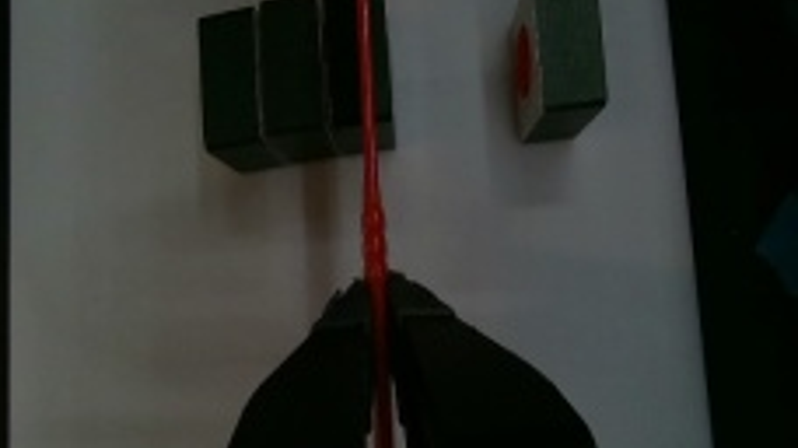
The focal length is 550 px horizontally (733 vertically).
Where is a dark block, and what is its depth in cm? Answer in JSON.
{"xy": [232, 134], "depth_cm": 17.2}
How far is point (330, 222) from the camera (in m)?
0.198
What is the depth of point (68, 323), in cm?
20.5
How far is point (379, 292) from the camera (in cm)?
12.1
